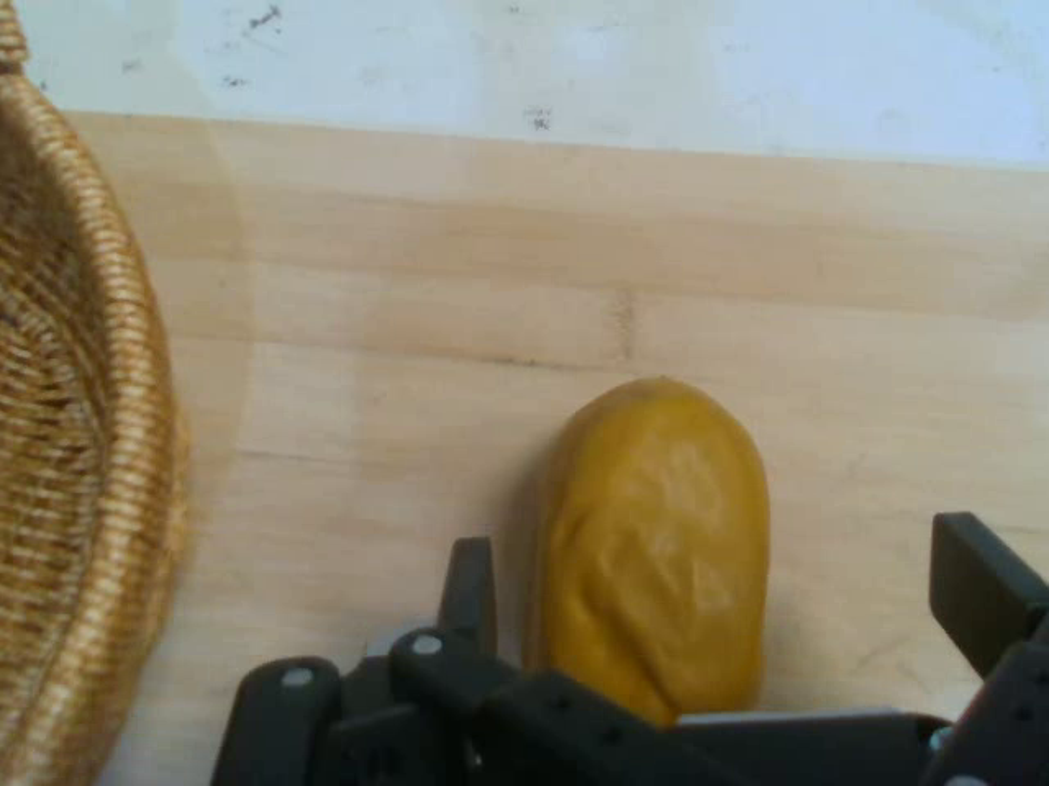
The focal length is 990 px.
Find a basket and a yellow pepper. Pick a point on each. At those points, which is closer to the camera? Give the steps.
Basket: pixel (74, 493), depth ≈ 26.3 cm
Yellow pepper: pixel (656, 549), depth ≈ 20.6 cm
Depths: 20.6 < 26.3
Closer to the camera: yellow pepper
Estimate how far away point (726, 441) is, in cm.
22.1
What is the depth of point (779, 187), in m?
0.290
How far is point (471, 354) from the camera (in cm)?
27.7
